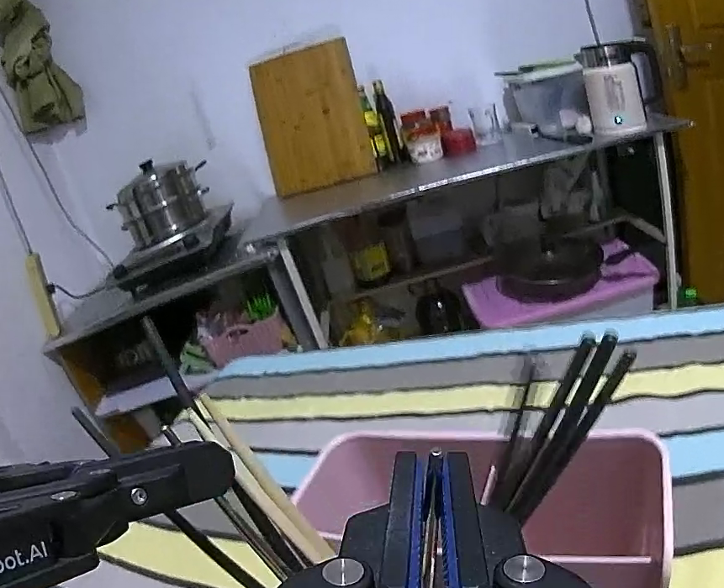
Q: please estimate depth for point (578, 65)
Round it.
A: around 1.22 meters
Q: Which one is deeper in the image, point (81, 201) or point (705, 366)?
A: point (81, 201)
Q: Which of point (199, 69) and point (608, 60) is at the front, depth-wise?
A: point (608, 60)
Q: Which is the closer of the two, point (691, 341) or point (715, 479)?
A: point (715, 479)
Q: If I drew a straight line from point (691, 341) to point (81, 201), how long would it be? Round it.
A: around 1.78 meters
